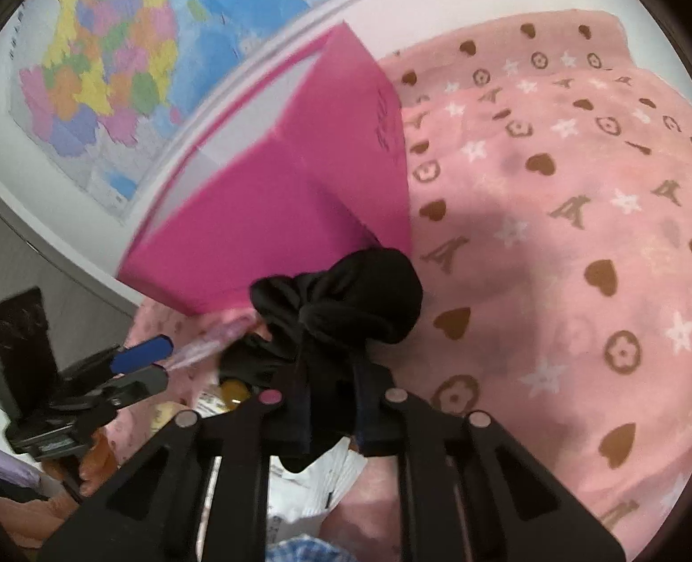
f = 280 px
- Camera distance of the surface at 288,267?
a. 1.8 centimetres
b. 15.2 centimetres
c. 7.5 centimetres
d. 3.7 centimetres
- b
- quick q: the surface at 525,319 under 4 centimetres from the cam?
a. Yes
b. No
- b
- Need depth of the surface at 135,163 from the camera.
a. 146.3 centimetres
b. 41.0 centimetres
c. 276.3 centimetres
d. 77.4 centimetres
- b
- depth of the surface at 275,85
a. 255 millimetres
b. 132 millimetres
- a
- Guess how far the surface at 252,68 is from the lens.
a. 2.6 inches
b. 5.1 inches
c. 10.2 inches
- c
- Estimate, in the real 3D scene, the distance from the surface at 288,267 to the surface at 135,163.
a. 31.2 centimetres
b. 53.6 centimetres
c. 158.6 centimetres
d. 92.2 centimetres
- b
